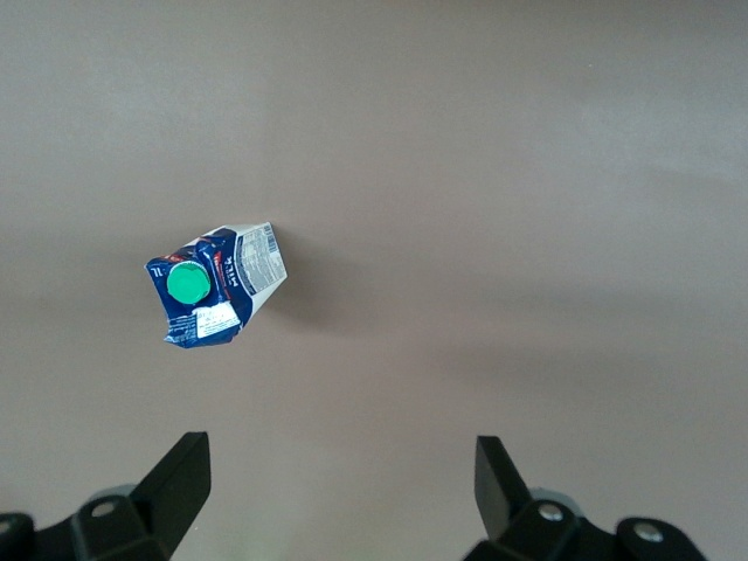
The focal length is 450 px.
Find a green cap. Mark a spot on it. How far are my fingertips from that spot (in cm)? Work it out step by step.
Where the fingertips would meet: at (347, 446), depth ≈ 16.4 cm
Green cap: at (188, 283), depth ≈ 35.4 cm
Ahead = object depth − fingertip depth = 35.4 − 16.4 = 19.0 cm
Right of the fingertips ≈ -13.7 cm
Down from the fingertips ≈ -5.9 cm
Total distance = √(ahead² + right² + down²) = √(19.0² + (-13.7)² + (-5.9)²) = 24.2 cm
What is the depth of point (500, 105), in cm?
50.7
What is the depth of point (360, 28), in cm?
48.8
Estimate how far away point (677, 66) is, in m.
0.497
